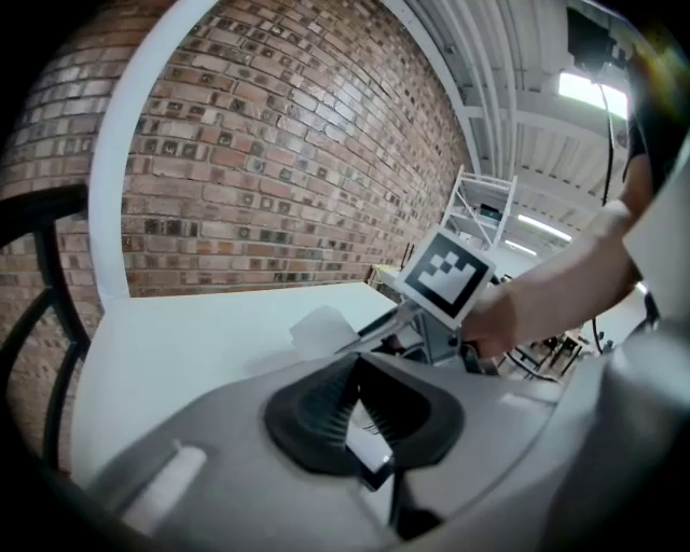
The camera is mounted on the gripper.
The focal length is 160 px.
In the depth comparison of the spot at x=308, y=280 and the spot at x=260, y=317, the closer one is the spot at x=260, y=317.
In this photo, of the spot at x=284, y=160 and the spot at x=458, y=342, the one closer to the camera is the spot at x=458, y=342.
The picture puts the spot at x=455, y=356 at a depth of 0.121 meters.
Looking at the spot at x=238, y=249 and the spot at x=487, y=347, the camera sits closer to the spot at x=487, y=347.
